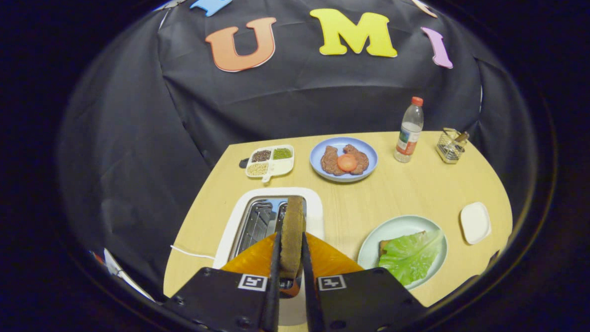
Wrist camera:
depth reading for the pale green plate at (x=395, y=228): 26 cm
the spot at pixel (x=353, y=200) range from camera: 36 cm
nearest pick (the spot at pixel (x=354, y=219), the white toaster at (x=250, y=216)): The white toaster at (x=250, y=216)
true distance the white toaster at (x=250, y=216) to the pale green plate at (x=395, y=228): 29 cm
